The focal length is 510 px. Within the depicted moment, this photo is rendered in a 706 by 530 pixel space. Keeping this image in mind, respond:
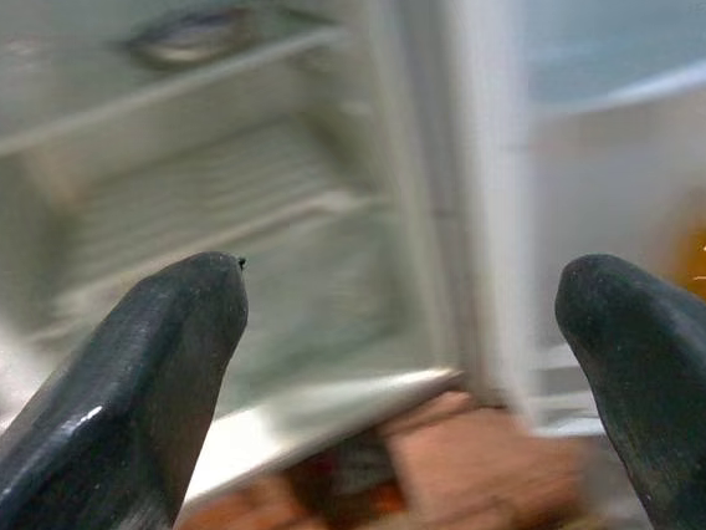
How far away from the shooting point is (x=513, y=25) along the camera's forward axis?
289mm

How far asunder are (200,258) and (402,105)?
14.96 inches

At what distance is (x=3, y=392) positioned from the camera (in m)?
0.43

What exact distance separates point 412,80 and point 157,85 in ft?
0.70

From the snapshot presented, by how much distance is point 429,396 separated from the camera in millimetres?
660

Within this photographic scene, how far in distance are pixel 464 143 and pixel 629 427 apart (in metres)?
0.33

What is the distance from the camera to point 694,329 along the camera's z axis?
0.07 m

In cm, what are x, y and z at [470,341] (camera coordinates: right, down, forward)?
(12.9, 8.4, 55.6)

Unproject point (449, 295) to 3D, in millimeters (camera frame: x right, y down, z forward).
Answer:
(103, 33, 542)

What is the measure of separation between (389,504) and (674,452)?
81.6 cm

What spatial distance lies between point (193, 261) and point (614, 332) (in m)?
0.07

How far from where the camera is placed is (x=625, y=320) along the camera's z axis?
0.08 metres

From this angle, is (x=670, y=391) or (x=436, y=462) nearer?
(x=670, y=391)

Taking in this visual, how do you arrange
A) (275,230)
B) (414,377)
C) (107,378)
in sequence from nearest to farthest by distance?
(107,378)
(275,230)
(414,377)

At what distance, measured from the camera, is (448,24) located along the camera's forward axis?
336 mm

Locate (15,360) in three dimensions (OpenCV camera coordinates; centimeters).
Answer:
(-29.7, 8.4, 46.1)

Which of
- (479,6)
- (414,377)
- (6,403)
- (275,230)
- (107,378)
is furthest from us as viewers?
(414,377)

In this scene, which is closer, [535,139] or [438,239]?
[535,139]

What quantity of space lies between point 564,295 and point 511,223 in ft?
0.94

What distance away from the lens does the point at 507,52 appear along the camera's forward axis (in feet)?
0.95

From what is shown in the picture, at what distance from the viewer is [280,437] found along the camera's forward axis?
626mm

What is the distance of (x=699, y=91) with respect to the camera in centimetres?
28.9

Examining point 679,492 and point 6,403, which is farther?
point 6,403
